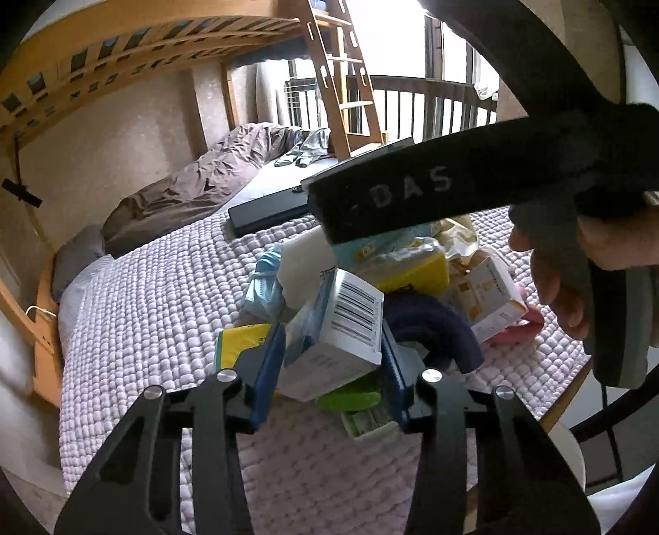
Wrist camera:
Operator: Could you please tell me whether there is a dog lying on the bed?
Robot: No, there is no dog on the bed.
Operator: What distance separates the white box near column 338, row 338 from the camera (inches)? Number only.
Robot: 3.6
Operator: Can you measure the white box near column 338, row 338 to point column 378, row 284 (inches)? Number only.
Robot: 1.9
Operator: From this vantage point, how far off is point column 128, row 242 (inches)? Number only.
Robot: 42.2
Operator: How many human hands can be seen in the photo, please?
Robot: One hand
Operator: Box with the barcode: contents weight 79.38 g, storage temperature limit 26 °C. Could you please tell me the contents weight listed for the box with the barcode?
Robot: 79.38 g
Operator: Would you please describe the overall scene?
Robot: A black gripper is reaching toward a pile of assorted small items, including boxes and soft objects, on a bed with a pale, textured cover. A wooden bunk bed frame with a ladder stands behind it, along with a rumpled grey-brown blanket and a railing by a bright window. A hand holds a black handle at the right side of the view.
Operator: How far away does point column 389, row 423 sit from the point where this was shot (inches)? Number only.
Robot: 5.1
